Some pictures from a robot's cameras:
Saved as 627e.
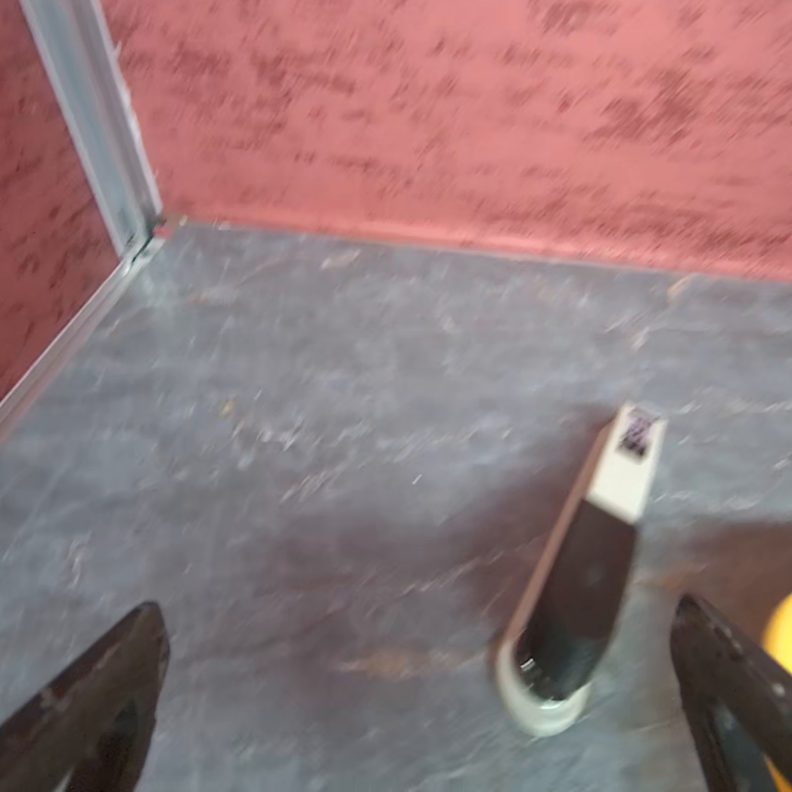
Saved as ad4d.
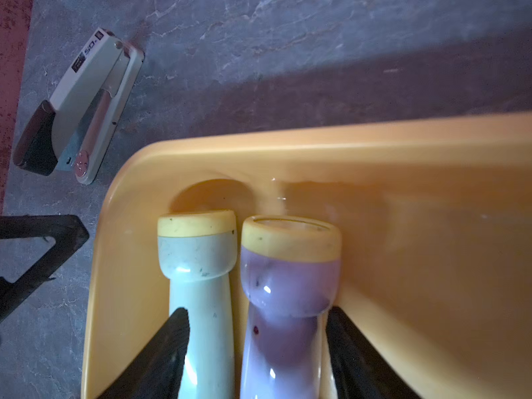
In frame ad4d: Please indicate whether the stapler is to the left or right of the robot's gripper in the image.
left
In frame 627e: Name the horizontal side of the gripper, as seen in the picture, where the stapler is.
right
